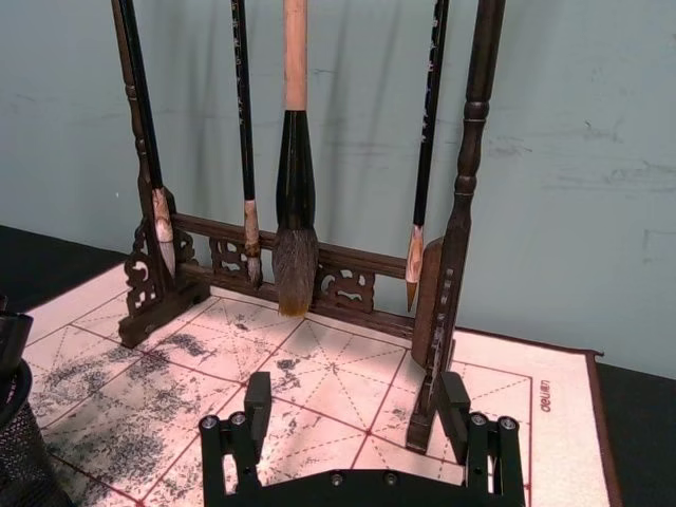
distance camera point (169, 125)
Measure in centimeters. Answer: 44.5
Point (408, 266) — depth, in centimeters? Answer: 25.6
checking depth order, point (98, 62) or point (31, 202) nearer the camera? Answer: point (98, 62)
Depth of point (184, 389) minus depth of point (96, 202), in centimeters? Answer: -20.4
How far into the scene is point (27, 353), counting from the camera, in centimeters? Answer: 34.7
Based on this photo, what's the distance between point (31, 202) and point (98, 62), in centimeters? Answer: 24.3
